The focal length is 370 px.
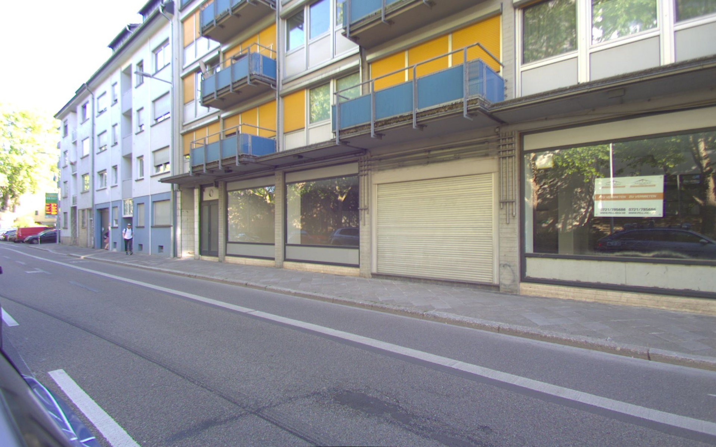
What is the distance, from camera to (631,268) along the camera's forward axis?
21.6 feet

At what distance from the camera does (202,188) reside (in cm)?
1713

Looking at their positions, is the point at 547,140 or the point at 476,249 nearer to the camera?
the point at 547,140

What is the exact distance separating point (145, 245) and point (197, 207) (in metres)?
6.76

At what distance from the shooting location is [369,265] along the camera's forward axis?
10.5 metres

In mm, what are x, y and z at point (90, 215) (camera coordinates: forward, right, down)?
(30220, -21254, -558)

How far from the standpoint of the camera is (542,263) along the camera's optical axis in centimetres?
757

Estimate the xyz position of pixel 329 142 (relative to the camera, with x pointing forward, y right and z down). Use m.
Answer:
(10.18, -0.62, -2.14)

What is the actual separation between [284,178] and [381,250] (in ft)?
15.8

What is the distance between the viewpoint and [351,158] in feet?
35.8

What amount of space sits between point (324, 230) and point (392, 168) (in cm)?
1065

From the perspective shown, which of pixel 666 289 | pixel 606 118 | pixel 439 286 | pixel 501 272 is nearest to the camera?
pixel 666 289

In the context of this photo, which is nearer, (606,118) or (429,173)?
(606,118)

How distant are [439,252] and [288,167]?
242 inches

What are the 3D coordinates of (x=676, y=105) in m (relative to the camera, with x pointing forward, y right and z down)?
(6.15, 5.35, -1.88)

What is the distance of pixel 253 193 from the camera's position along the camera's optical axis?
52.9 feet

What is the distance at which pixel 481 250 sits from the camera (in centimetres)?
838

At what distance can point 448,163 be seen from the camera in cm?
892

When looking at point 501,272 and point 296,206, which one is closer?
point 501,272

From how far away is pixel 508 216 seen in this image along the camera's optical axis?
7873 millimetres

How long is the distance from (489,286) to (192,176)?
1181cm

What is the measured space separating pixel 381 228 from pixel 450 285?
8.09 feet

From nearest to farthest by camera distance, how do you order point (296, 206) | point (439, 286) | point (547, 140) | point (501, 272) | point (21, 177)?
point (547, 140) → point (501, 272) → point (439, 286) → point (296, 206) → point (21, 177)
